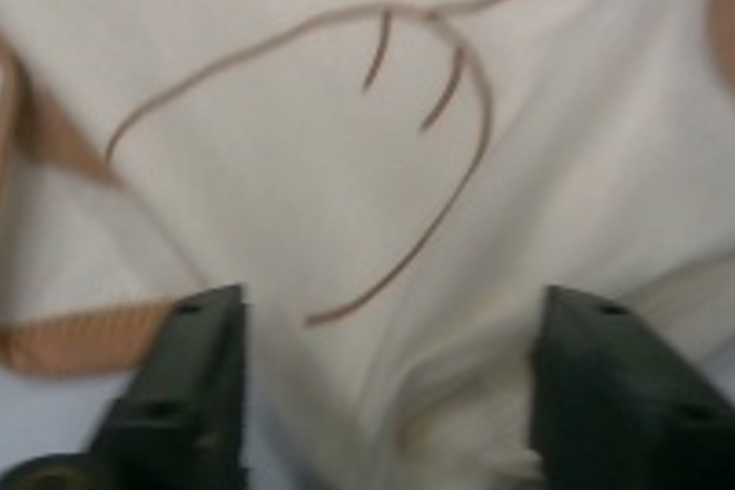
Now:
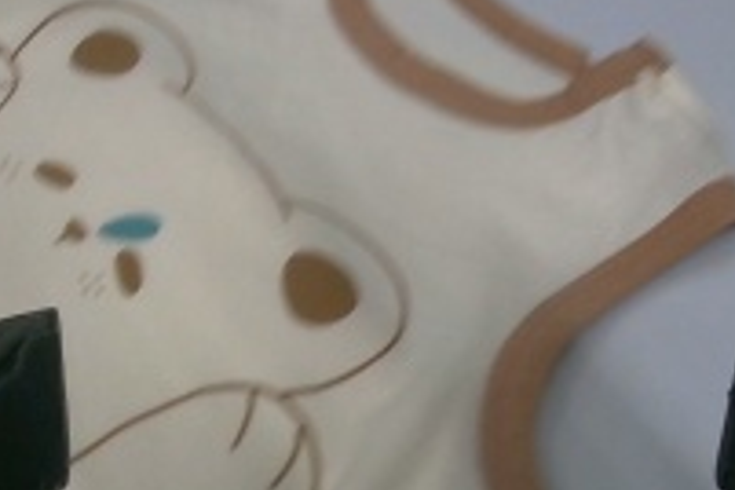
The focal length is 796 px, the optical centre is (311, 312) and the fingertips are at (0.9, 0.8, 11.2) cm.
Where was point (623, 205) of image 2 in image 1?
out of view
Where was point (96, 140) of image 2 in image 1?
out of view
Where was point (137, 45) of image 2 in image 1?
out of view
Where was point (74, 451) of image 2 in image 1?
[152, 97]
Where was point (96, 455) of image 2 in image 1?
[182, 102]
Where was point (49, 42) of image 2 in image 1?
out of view
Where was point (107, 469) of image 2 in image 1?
[199, 118]
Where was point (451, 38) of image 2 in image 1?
out of view
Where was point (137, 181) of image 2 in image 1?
out of view
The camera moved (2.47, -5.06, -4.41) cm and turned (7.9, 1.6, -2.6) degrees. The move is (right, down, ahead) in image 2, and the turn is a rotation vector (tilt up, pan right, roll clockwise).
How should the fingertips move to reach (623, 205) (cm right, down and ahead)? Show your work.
Same point in image 1: out of view, so can't triangulate
Estimated depth ≈ 22.6 cm
Right of the camera = (x − centre x) × depth / focal length = (623 − 311) × 22.6 / 796 = 8.9 cm
Down from the camera = (y − centre y) × depth / focal length = (205 − 312) × 22.6 / 796 = -3.0 cm
From the fingertips = (right, down, depth) − fingertips = (8.9, -3.0, 22.6) − (0.9, 0.8, 11.2) = (8.0, -3.8, 11.4) cm
If I closed now, would that point be between the fingertips? no
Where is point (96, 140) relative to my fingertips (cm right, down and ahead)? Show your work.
Same point in image 1: out of view, so can't triangulate
Estimated depth ≈ 23.0 cm
Right of the camera = (x − centre x) × depth / focal length = (96 − 311) × 23.0 / 796 = -6.2 cm
Down from the camera = (y − centre y) × depth / focal length = (140 − 312) × 23.0 / 796 = -5.0 cm
From the fingertips = (right, down, depth) − fingertips = (-6.2, -5.0, 23.0) − (0.9, 0.8, 11.2) = (-7.1, -5.8, 11.8) cm
If I closed now, would that point be between the fingertips? no
